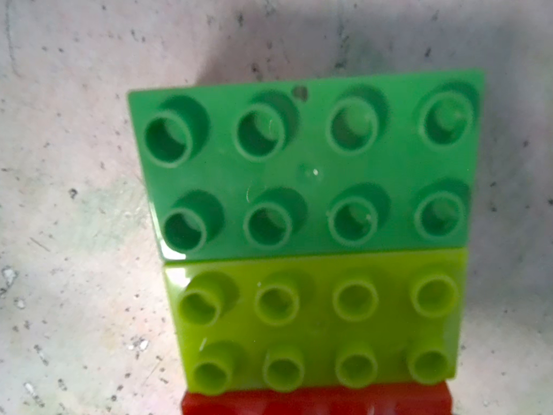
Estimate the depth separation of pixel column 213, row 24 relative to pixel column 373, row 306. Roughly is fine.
3 cm
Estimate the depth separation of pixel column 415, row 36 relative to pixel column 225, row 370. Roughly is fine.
2 cm
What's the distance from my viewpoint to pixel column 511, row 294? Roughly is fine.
11 cm
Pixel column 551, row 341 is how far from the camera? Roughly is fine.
12 cm
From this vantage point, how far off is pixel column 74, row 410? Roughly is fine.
14 cm
